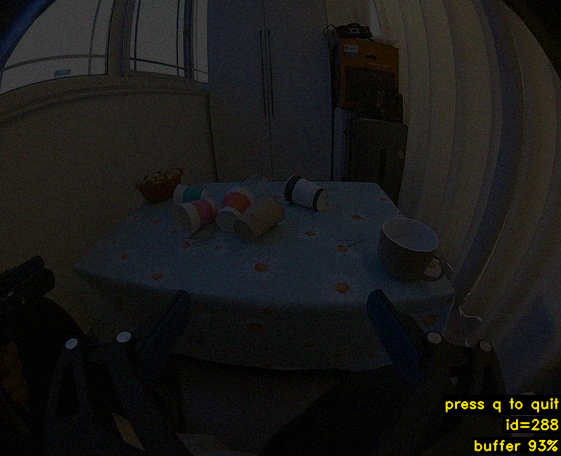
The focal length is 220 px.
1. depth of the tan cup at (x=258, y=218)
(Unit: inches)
15.5
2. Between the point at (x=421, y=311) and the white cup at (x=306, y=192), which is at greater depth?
white cup at (x=306, y=192)
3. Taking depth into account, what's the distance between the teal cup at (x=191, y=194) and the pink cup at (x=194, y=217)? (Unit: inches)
5.0
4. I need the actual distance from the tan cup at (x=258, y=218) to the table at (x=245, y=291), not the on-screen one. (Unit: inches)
5.7
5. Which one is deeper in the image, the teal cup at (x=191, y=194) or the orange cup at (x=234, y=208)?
teal cup
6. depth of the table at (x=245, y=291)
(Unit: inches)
11.9
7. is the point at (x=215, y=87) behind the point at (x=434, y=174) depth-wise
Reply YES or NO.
YES
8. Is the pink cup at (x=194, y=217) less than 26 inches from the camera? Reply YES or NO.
YES
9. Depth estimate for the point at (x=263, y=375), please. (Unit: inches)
21.2
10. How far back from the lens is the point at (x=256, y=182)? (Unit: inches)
20.4
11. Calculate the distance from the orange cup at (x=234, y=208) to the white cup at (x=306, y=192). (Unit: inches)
6.8
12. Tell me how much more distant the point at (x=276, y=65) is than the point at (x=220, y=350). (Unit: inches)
36.6
